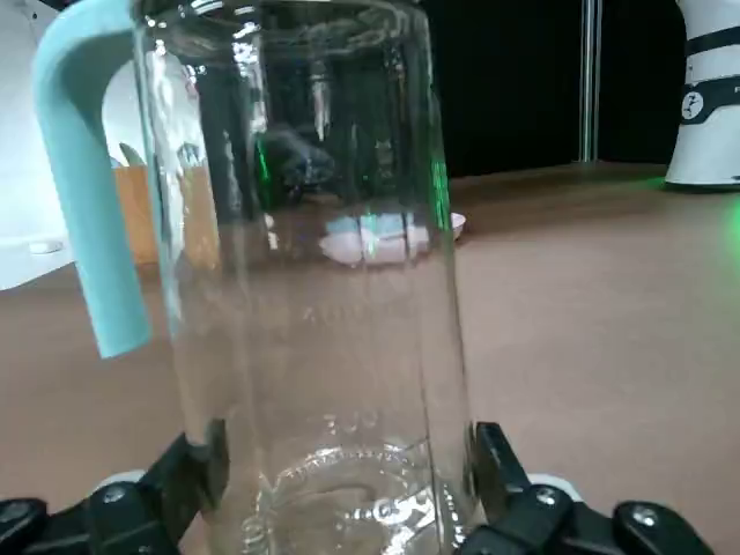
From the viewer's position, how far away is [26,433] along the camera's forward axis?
9.19 inches

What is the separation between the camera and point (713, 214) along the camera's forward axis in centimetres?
51.1

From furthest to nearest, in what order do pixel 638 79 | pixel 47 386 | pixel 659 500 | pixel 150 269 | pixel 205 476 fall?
1. pixel 638 79
2. pixel 150 269
3. pixel 47 386
4. pixel 659 500
5. pixel 205 476

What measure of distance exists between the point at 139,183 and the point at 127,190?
1.7 cm

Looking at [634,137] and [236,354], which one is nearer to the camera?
[236,354]

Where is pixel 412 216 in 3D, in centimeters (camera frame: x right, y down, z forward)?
(1.0, -1.6, 10.9)

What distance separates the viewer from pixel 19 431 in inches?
9.27

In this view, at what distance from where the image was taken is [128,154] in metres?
0.588

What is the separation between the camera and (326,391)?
0.364ft

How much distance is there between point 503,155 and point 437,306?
1.262 meters

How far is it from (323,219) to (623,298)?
278 mm

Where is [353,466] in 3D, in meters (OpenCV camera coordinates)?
(-0.005, 0.046, 0.113)

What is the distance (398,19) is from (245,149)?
4.4 centimetres

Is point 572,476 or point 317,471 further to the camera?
point 572,476

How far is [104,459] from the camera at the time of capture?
0.668ft

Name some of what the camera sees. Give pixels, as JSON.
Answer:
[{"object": "glass jar", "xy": [311, 290]}]

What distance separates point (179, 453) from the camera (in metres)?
0.118

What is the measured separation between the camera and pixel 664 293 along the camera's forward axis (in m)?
0.311
